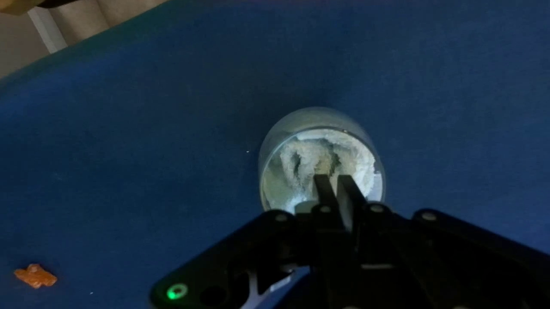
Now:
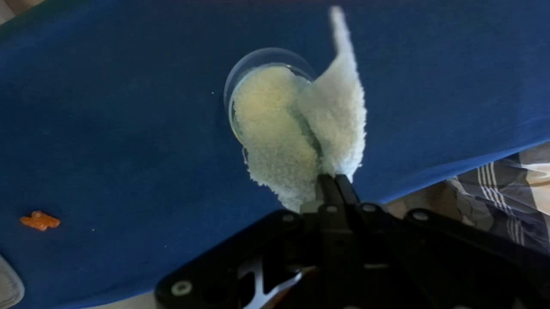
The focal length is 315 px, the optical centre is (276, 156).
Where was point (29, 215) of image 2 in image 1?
[25, 268]
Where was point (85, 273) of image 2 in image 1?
out of view
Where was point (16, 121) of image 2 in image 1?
[29, 163]
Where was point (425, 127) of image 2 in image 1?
[501, 215]
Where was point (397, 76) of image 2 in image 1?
[469, 151]
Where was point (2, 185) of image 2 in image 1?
[2, 231]
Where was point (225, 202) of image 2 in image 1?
hidden
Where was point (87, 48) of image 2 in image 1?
[117, 92]
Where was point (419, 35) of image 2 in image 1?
[500, 106]
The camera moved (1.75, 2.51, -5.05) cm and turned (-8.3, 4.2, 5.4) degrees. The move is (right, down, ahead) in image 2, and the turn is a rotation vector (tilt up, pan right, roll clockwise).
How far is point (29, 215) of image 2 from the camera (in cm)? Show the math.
In image 1: (25, 268)
Lens distortion: small
Corrected for the turn = (25, 268) rotated by (8.3, -4.2, -5.4) degrees = (8, 248)
Shift in y = 248 - 215 = 33 px
Pixels from centre = 248 - 156 = 92 px
Depth = (focal length · move down - pixels from centre · move ahead) / shift = (315 · 2.51 - 92 · (-5.05)) / 33 = (790.65 - (-464.6)) / 33 = 1255.25 / 33 = 38.0 cm
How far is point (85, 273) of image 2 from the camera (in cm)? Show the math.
In image 1: out of view, so can't triangulate
Estimated depth ≈ 41.4 cm
